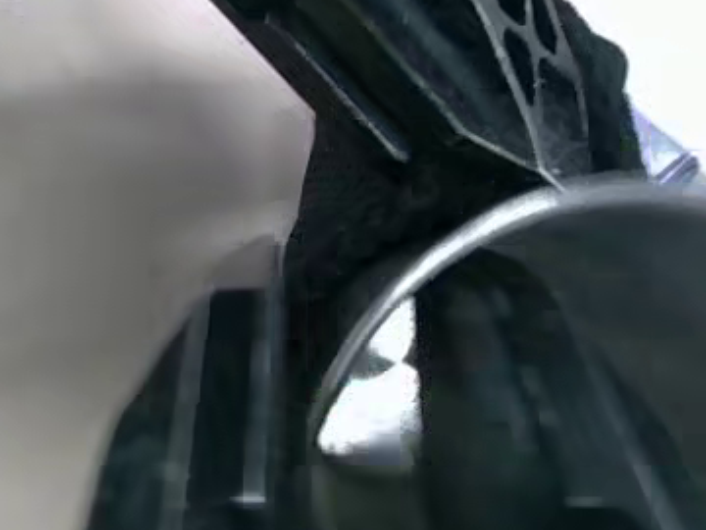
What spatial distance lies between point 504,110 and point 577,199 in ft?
0.04

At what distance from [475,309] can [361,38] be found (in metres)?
0.03

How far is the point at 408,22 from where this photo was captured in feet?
0.26

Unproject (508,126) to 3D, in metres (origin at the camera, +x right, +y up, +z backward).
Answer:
(0.015, 0.014, -0.078)

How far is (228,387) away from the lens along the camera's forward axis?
0.07m

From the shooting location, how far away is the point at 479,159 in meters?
0.08

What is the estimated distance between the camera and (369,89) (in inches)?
3.02

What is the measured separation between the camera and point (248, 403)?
0.218ft

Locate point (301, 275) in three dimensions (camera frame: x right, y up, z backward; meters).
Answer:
(-0.005, -0.001, -0.081)

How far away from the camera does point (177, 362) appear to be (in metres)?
0.07

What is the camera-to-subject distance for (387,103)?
0.08 meters

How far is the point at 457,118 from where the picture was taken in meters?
0.07

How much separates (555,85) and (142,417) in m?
0.06

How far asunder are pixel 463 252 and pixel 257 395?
0.02 meters

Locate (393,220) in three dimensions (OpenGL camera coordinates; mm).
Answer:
(4, 5, -80)

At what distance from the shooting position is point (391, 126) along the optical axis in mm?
77

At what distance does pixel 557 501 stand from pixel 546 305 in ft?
0.06

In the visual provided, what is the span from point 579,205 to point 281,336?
0.108 ft
